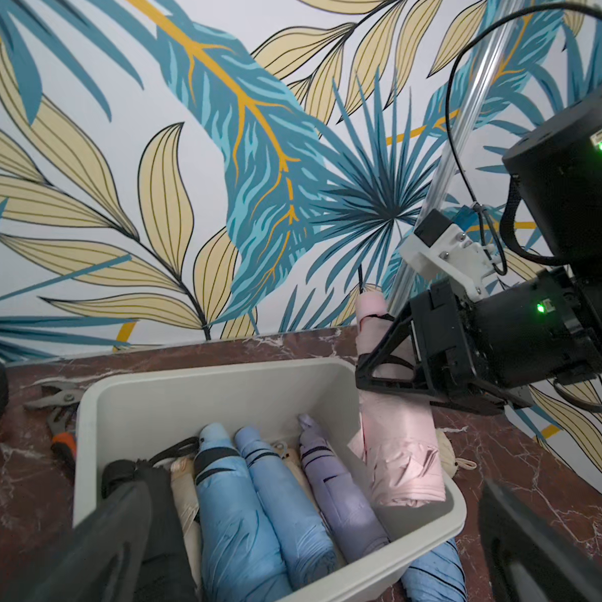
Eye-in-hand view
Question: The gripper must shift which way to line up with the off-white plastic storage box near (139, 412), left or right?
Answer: left

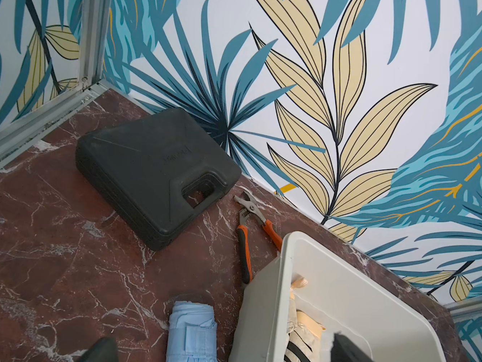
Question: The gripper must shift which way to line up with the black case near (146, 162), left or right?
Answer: left

